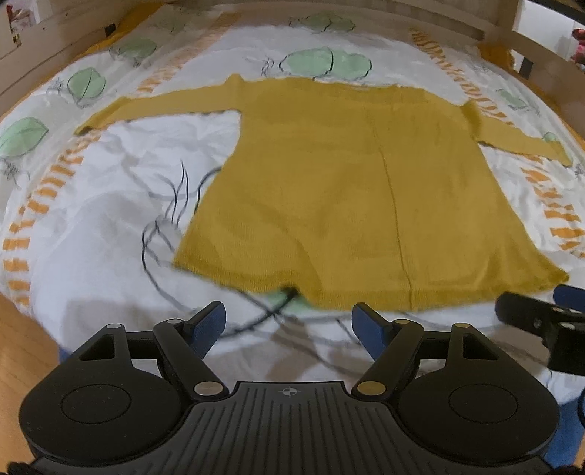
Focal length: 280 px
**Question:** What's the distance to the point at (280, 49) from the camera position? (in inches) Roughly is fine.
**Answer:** Roughly 26 inches.

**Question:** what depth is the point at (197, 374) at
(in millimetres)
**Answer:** Estimated at 65 millimetres.

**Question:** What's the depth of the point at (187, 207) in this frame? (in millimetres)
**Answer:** I'd say 285 millimetres.

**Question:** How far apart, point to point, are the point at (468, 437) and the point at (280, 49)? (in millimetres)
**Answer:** That's roughly 867 millimetres.

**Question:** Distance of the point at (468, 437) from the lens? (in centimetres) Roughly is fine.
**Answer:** 4 centimetres, roughly.

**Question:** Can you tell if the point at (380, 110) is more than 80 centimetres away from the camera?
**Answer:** no

